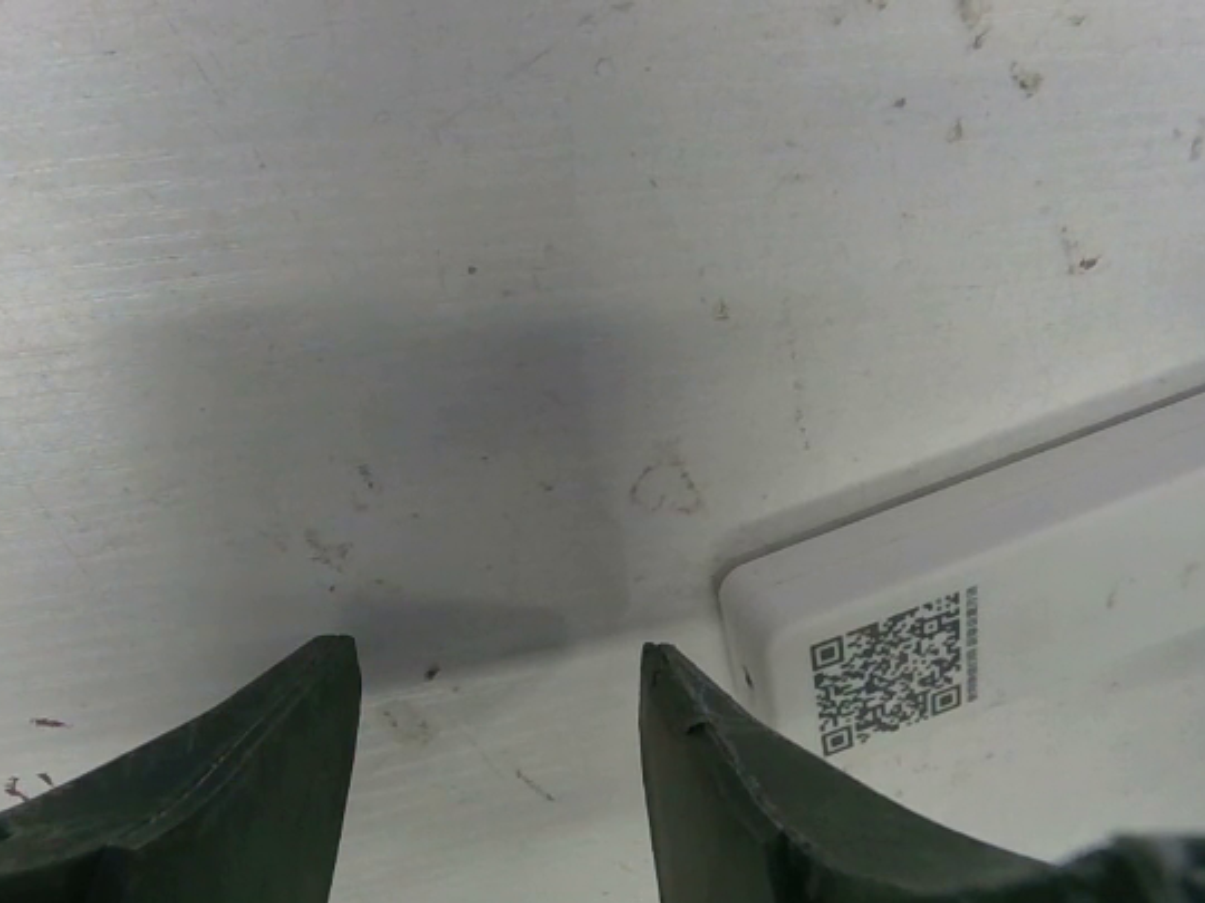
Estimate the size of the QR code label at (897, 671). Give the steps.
Actual size ~ 2.8 cm
Opposite edges: (814, 702), (976, 642)
Apparent size = sqrt((976 - 814)**2 + (702 - 642)**2) = 173 px
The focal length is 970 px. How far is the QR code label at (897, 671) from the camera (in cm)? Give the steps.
Depth = focal length * actual size / apparent size = 970 * 2.8 / 173 = 15.7 cm
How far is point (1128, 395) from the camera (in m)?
0.164
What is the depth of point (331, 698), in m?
0.129
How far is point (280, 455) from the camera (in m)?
0.135
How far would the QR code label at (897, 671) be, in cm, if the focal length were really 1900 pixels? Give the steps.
Depth = focal length * actual size / apparent size = 1900 * 2.8 / 173 = 30.8 cm
